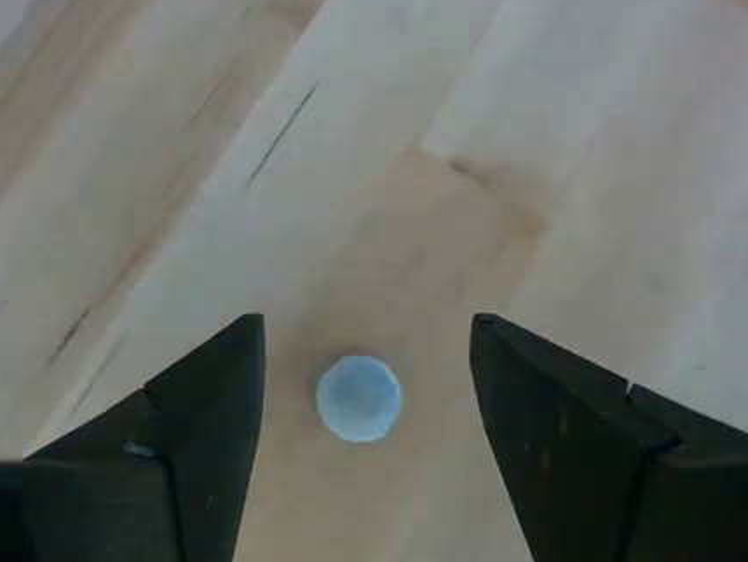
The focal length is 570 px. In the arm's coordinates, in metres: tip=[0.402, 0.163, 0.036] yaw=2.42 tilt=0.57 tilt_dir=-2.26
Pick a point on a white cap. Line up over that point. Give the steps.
White cap: pixel (358, 397)
Going straight down, the gripper lands at: (371, 353)
Gap right in the image ≈ -0.004 m
Gap up in the image ≈ -0.010 m
Image right, in the arm's axes = (cos(yaw), sin(yaw)) = (cos(2.42), sin(2.42)) = (-0.751, 0.661)
Image up, in the arm's axes = (-sin(yaw), cos(yaw)) = (-0.661, -0.751)
Move = gap right × image right + gap up × image up = -0.004 × (-0.751, 0.661) + (-0.010) × (-0.661, -0.751) = (0.010, 0.005) m
Goal = tip + move = (0.402, 0.163) + (0.010, 0.005) = (0.412, 0.168) m
Distance to move = √(0.010² + 0.005²) = 0.011 m
Lined up before the move (within 0.02 m)? 0.011 < 0.02, so yes
